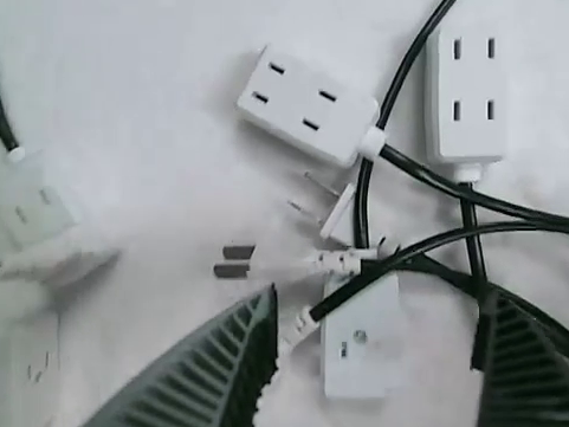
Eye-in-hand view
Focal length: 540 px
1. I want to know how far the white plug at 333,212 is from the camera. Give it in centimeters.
The depth is 19.5 centimeters.
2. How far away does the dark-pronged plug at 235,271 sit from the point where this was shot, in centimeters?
Estimated at 20.7 centimeters.
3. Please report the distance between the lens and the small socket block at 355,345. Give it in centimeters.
About 19.5 centimeters.
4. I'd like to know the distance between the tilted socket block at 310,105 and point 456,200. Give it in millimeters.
About 66 millimeters.
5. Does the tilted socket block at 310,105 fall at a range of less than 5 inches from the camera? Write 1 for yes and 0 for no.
0
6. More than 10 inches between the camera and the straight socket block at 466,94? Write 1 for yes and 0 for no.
0
